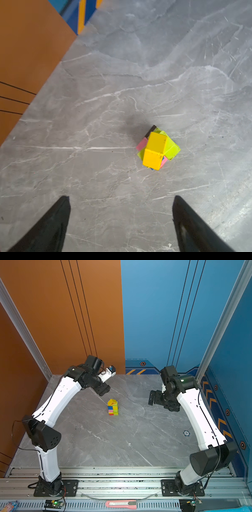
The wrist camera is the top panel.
my fingertips and the tower located at (157, 150), less than 9.7 in apart? Answer yes or no. -> Yes
